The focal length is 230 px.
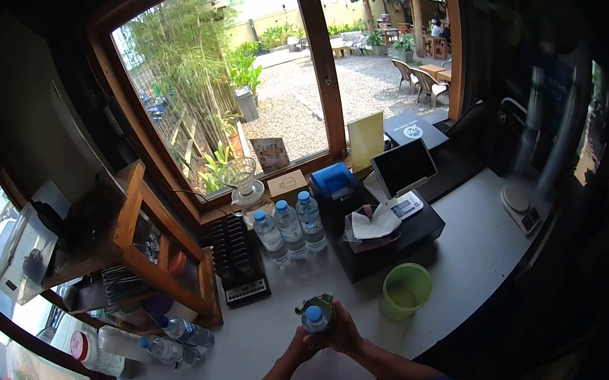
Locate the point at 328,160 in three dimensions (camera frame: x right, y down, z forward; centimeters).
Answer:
(10.3, -12.8, 96.2)

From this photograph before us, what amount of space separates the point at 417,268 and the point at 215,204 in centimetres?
71.2

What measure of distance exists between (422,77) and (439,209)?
339.3 cm

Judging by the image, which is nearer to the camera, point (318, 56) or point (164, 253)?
point (164, 253)

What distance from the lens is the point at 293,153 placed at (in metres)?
3.141

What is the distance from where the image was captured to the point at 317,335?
0.360 meters

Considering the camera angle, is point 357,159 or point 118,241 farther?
point 357,159

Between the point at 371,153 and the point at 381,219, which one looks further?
the point at 371,153

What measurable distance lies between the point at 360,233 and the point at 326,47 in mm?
594

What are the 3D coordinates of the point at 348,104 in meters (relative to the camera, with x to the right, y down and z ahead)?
(0.846, -1.582, 3.935)

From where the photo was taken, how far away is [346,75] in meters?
5.169

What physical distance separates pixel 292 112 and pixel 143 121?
12.644 feet

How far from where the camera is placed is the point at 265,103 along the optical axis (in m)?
4.876

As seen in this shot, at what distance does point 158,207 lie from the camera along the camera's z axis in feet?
1.792

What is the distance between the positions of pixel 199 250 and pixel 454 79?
4.760 feet

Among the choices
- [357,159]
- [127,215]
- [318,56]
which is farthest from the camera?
[357,159]

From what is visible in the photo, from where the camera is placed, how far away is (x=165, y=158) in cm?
69.6

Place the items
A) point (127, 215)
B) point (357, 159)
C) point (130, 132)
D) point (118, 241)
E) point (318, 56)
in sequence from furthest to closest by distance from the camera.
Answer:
point (357, 159)
point (318, 56)
point (130, 132)
point (127, 215)
point (118, 241)

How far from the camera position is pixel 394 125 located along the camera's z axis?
1.037 metres

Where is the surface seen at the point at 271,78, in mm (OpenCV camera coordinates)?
(-1018, -3663, 6662)

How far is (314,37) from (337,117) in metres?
0.328

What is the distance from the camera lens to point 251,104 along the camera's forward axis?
3985 millimetres

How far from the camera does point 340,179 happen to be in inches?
26.75
